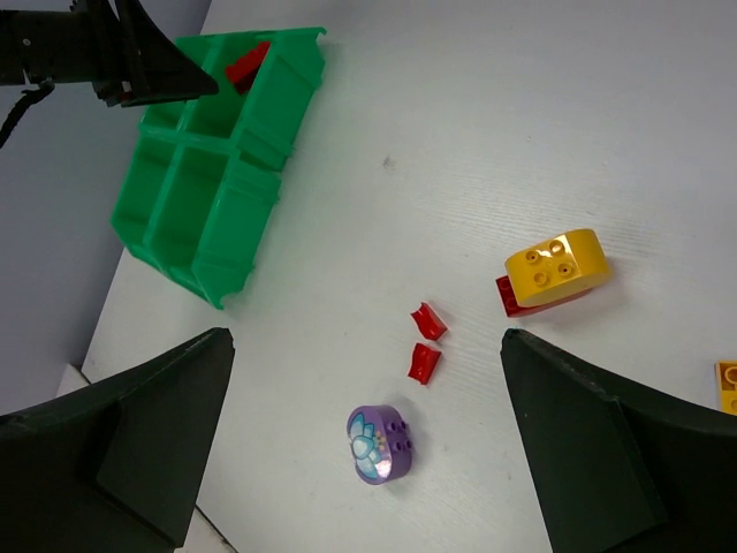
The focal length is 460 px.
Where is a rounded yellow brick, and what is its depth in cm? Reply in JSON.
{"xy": [564, 265], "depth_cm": 28.7}
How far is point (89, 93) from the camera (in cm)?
68.5
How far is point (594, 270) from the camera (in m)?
0.28
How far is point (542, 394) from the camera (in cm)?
11.3
